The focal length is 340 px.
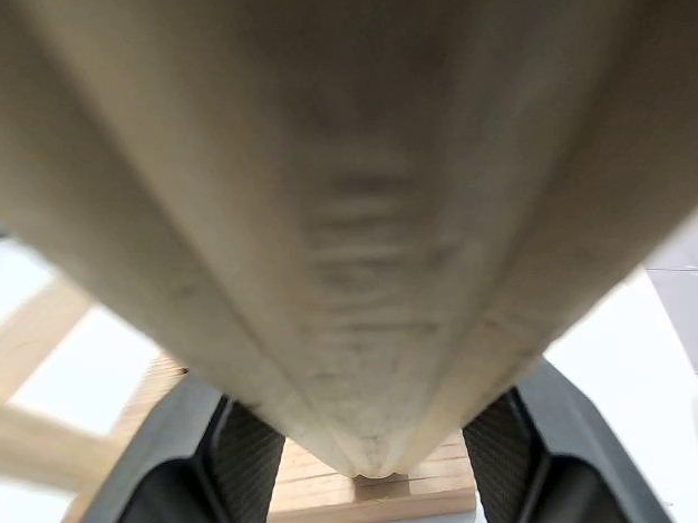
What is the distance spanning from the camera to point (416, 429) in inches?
2.68

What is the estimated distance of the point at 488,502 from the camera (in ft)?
0.21

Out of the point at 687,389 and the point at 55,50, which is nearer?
the point at 55,50

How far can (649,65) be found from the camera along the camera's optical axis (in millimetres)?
32

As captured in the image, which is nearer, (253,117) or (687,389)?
(253,117)

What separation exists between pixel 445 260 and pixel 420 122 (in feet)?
0.05

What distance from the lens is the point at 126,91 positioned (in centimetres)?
3.4

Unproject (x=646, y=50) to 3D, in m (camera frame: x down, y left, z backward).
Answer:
(-0.020, -0.028, -0.032)

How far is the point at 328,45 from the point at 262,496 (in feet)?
0.26

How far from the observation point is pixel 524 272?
0.139 feet

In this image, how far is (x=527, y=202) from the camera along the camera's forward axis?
37mm

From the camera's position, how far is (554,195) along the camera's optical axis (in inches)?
1.44

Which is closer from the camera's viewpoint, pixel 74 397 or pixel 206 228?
pixel 206 228

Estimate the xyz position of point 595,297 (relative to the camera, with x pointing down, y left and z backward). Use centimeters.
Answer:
(0.5, -3.4, -4.5)

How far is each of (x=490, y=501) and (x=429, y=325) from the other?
45 millimetres

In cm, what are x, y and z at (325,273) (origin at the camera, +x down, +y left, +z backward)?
(0.2, 0.3, -4.3)

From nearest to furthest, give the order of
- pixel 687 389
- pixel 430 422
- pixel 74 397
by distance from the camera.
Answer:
pixel 430 422 < pixel 687 389 < pixel 74 397

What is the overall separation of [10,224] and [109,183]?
0.54 inches

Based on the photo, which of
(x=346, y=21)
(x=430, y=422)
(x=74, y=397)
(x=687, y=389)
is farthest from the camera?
(x=74, y=397)

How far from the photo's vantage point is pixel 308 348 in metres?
0.05

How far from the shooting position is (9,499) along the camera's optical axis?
208mm
